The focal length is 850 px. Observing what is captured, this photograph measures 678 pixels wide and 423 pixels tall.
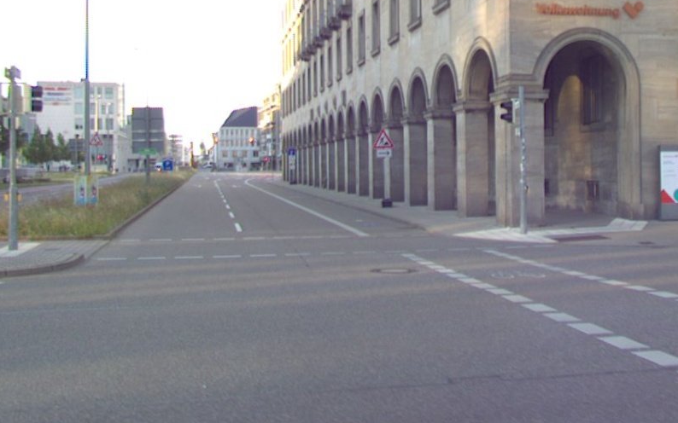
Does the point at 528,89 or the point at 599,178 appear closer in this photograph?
the point at 528,89

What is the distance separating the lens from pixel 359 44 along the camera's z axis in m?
42.2

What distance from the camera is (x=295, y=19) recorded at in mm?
72897

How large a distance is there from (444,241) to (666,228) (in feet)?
18.7

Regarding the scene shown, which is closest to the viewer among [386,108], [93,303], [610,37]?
[93,303]

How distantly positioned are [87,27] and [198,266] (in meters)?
14.6

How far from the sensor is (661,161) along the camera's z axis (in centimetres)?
2155

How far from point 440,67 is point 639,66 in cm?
747

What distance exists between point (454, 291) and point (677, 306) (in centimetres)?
287

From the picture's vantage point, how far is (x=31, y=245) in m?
18.6

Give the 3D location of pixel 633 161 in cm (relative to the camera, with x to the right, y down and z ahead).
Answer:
(770, -126, 2174)

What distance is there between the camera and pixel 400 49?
1313 inches

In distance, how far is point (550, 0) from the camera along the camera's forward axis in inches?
835

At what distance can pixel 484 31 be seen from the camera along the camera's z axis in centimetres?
2303

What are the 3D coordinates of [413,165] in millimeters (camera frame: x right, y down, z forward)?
(2892, -1707, 32256)

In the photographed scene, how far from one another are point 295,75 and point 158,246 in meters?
55.7

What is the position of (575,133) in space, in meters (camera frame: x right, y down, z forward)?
(7.27, -2.32, 25.66)

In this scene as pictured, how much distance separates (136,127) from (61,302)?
151 feet

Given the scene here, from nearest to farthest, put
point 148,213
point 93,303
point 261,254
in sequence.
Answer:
point 93,303
point 261,254
point 148,213

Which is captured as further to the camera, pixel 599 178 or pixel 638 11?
pixel 599 178

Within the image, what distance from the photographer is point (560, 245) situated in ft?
61.9

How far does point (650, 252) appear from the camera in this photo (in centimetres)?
1720

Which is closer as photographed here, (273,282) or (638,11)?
(273,282)
